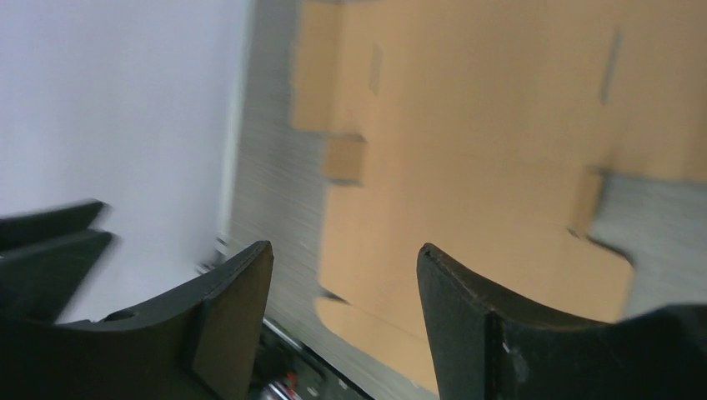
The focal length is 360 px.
The Euclidean distance from the gripper fingertips to the cardboard located at (502, 96) is 304 mm.
